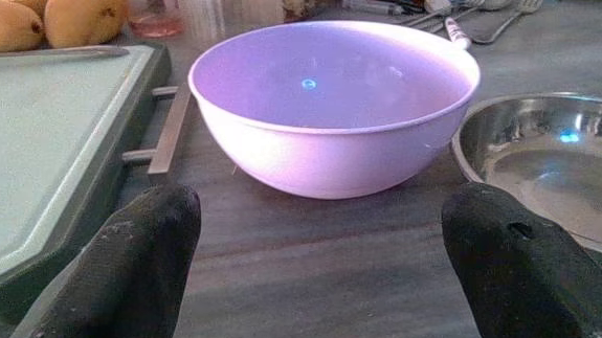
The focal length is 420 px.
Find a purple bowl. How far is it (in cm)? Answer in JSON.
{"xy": [329, 106], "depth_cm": 25.3}
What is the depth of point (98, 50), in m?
0.357
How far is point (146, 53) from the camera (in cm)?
35.8
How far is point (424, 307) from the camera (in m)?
0.163
